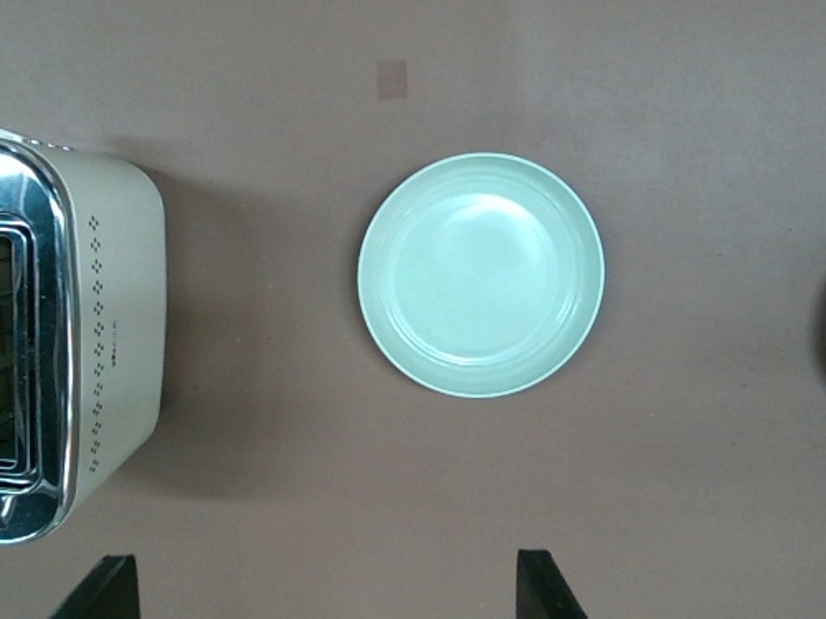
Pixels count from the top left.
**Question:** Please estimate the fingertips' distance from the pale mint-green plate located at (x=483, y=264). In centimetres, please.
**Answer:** approx. 39.8 centimeters

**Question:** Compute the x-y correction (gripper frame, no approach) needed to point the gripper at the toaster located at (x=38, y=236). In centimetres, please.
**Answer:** 17.7 centimeters left and 9.5 centimeters up

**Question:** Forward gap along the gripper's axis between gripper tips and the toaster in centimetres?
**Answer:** approx. 20.1 centimeters

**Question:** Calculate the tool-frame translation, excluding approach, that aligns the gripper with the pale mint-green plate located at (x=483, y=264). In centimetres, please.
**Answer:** 10.2 centimeters right and 8.0 centimeters up

